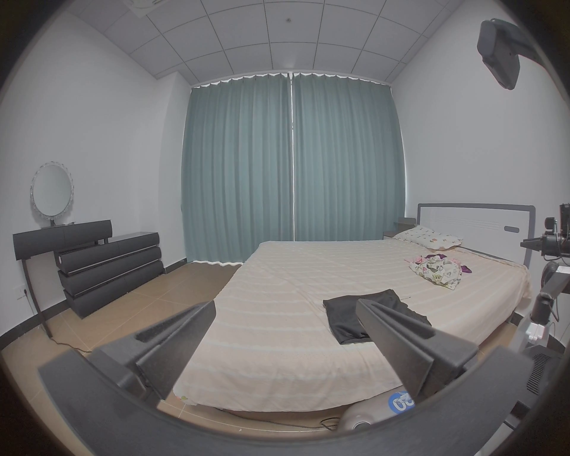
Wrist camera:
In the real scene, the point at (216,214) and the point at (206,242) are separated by 1.5 ft, point to point.
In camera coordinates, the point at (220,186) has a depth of 6.6 ft.
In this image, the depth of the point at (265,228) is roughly 6.8 ft.
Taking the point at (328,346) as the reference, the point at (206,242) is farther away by 5.9 ft.
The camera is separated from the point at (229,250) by 7.0 ft.
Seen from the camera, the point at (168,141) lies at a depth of 5.3 ft.
